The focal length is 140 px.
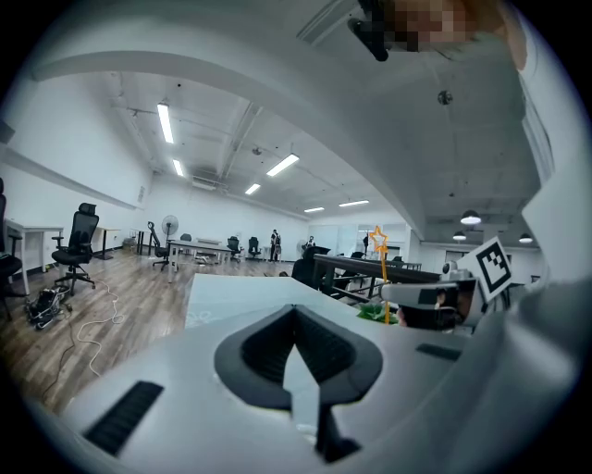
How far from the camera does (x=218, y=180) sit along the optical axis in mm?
5131

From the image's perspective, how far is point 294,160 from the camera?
2.765 meters

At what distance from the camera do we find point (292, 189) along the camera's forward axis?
240.59 inches

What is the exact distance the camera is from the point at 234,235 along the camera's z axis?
5.840 meters

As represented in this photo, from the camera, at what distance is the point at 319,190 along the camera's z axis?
232.48 inches

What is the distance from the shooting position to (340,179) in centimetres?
469.5

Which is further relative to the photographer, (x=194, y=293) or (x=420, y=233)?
(x=420, y=233)

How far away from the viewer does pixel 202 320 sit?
0.386m

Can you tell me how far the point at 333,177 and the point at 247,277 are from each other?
4684 mm

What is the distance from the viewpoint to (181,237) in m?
4.444

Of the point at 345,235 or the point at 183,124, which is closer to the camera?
the point at 183,124

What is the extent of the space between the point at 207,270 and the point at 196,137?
11.669ft

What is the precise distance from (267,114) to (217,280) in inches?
124.83

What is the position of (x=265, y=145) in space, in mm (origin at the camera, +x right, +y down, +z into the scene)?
(-798, -2494, 3408)

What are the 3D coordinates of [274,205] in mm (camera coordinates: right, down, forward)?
(-938, -1377, 6191)

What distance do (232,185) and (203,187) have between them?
1204 mm

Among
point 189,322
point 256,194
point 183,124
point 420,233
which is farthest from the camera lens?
point 256,194
